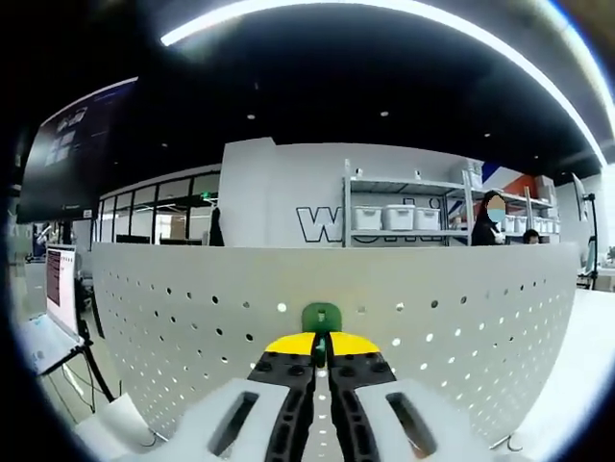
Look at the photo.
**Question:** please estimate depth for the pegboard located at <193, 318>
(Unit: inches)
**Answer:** 5.1 in or so.

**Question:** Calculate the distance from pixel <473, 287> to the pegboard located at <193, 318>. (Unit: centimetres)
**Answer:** My estimate is 21.3 cm.

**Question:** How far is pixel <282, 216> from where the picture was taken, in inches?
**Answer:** Close to 102.1 in.

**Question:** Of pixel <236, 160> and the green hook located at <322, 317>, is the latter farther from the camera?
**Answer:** No.

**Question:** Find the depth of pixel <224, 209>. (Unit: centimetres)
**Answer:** Roughly 246.8 cm from the viewpoint.

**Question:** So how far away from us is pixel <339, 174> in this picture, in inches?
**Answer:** I'd estimate 103.1 in.

